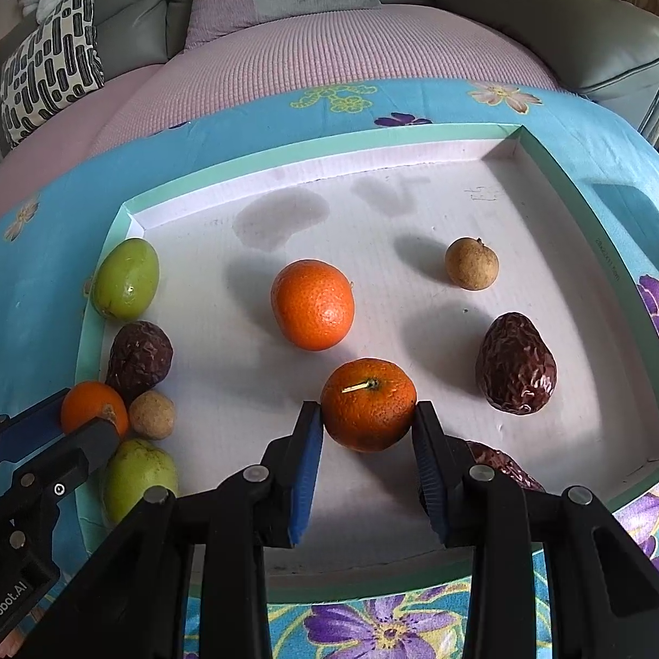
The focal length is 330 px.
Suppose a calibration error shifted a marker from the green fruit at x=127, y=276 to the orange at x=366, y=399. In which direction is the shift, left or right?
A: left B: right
B
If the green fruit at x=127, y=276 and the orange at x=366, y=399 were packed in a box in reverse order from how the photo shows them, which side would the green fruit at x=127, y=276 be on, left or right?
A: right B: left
A
